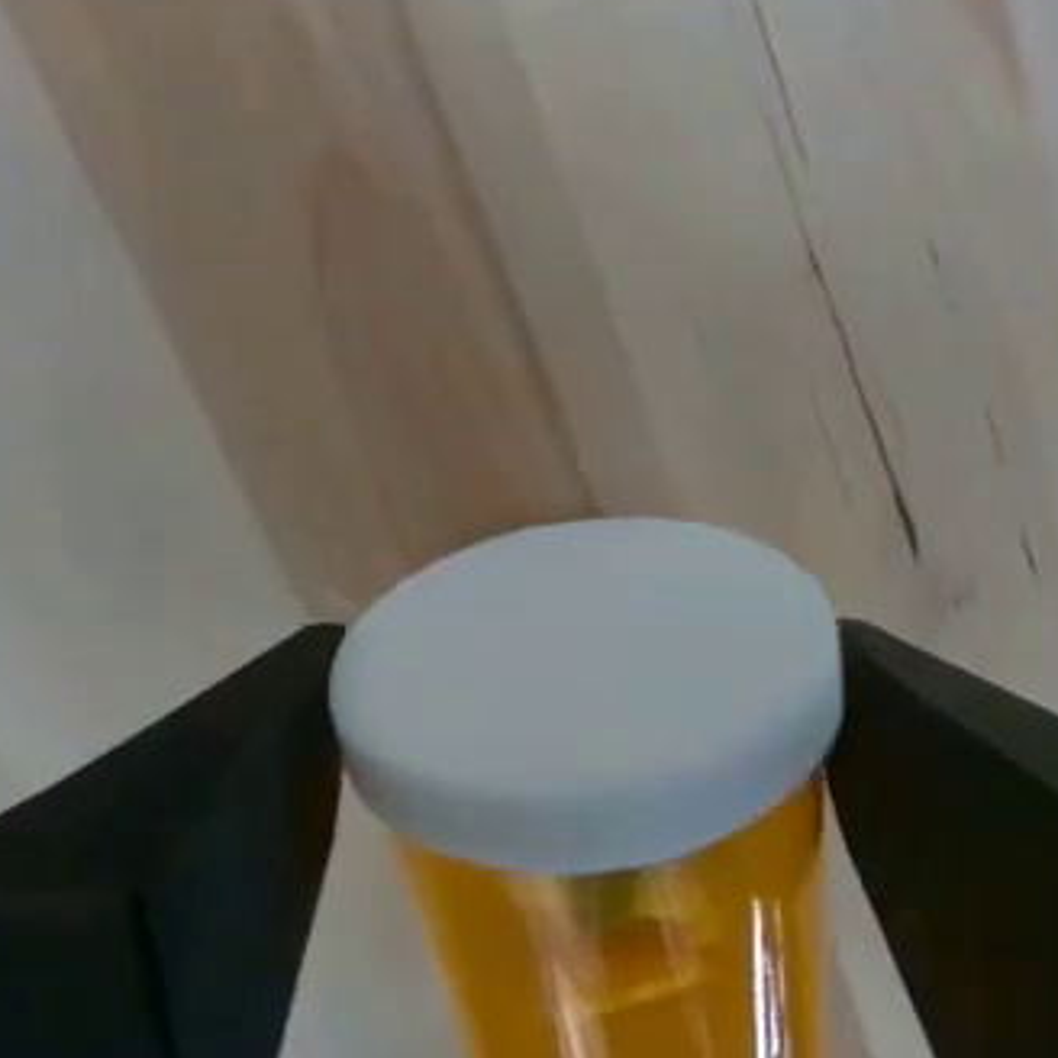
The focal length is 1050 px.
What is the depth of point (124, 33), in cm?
9.6
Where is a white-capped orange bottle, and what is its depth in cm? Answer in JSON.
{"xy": [585, 682], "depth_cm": 8.6}
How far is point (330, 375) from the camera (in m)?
0.11
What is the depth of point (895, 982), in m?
0.14
